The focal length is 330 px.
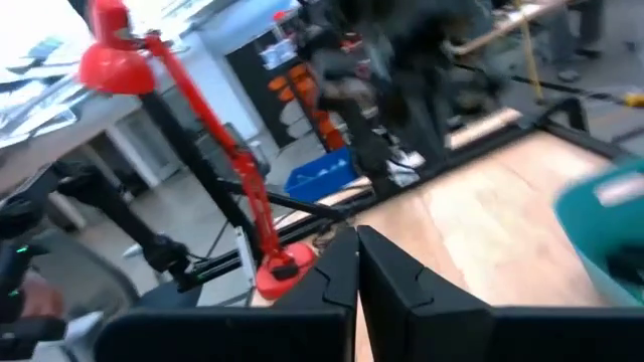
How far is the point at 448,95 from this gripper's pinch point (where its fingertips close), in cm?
21.4

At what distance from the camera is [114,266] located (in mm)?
1775

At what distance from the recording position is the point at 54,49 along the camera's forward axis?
372.9 centimetres

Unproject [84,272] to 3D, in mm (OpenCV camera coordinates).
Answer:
(-1212, 450, 1630)

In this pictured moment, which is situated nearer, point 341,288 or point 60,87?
point 341,288

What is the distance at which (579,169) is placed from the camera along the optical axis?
21.84 inches

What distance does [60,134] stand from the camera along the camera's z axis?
15.985 feet

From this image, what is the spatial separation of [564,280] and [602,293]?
5.0 cm

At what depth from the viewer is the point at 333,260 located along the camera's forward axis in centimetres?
7.7

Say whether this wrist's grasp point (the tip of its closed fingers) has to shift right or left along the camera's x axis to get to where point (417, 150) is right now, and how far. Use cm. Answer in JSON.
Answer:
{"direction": "right", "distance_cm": 6.7}

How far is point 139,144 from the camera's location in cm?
515.8

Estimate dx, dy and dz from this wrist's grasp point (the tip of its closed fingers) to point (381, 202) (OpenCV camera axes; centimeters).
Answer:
(13.2, 2.9, 68.4)

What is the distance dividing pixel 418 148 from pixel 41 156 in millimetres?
6411

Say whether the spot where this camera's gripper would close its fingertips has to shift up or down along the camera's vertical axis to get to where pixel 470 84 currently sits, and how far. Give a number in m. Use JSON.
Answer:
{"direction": "up", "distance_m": 0.107}

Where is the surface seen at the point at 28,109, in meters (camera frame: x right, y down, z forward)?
(-4.194, -1.054, 4.586)

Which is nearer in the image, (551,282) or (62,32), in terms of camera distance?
(551,282)

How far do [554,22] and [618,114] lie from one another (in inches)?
49.33

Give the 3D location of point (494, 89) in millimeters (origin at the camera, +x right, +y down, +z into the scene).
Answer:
(160, -87, 302)

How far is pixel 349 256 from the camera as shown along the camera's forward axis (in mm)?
80

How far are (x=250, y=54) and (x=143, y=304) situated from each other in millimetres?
3819

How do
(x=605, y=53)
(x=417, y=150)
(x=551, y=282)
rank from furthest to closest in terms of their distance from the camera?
1. (x=605, y=53)
2. (x=551, y=282)
3. (x=417, y=150)

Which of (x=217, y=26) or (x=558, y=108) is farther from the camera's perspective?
(x=217, y=26)

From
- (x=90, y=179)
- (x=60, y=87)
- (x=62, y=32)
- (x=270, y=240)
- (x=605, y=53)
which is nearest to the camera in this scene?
(x=270, y=240)

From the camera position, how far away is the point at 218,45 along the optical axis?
15.483ft

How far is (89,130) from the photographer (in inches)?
193.87

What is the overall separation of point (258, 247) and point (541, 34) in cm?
353.4

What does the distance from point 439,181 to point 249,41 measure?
4610 millimetres
